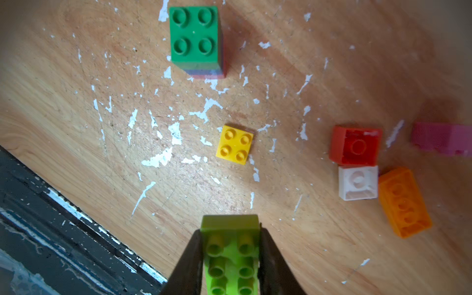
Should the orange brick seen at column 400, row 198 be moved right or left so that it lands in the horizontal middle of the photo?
left

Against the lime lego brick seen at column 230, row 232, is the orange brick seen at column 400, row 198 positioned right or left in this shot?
right

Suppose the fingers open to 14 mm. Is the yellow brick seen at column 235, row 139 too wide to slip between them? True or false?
true

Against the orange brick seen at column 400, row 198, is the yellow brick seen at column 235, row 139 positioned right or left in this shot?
left

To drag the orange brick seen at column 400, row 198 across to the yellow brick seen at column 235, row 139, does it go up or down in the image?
up

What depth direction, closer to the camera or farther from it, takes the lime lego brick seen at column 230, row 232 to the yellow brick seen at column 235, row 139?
farther

